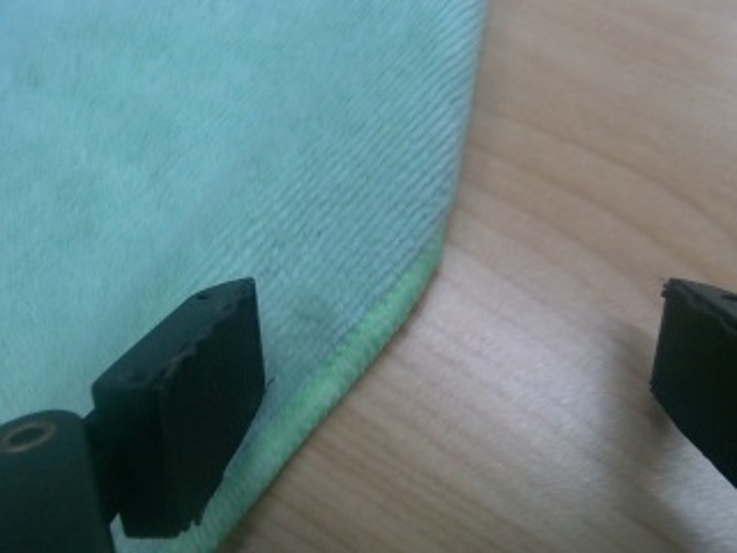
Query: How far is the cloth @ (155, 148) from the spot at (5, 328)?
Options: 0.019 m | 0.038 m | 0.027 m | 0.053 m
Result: 0.053 m
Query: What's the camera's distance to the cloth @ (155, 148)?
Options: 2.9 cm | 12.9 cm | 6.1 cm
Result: 12.9 cm
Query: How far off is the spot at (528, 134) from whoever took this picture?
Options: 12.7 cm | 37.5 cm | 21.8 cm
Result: 12.7 cm
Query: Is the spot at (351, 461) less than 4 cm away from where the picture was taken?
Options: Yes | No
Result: No
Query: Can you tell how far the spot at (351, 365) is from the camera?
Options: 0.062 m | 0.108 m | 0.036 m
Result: 0.108 m
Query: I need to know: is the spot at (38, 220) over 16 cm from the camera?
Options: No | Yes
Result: No
